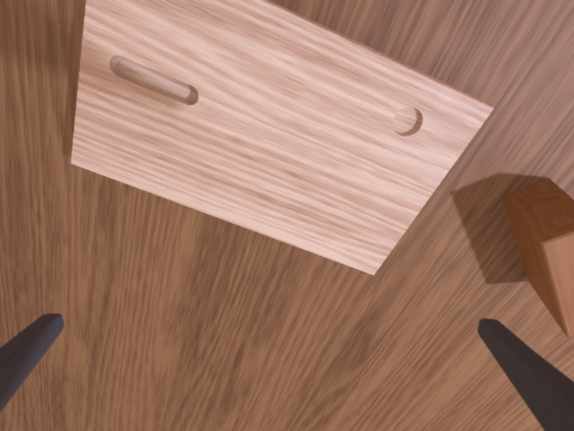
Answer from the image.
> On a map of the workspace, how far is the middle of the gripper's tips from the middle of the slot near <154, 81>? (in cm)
7 cm
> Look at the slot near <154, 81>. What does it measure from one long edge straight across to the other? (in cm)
1 cm
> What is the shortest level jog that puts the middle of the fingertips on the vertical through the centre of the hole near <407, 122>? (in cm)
5 cm
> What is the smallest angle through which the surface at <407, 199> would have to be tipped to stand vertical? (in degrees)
90°
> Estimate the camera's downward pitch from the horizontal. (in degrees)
57°
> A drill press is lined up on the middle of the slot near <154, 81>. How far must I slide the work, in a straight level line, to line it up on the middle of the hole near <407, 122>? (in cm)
12 cm
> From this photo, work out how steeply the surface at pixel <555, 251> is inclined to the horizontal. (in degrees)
0°
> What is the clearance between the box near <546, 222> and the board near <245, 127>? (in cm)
4 cm
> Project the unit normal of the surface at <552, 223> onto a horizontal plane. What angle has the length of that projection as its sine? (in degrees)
90°
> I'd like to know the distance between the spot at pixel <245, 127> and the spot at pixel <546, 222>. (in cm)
15 cm
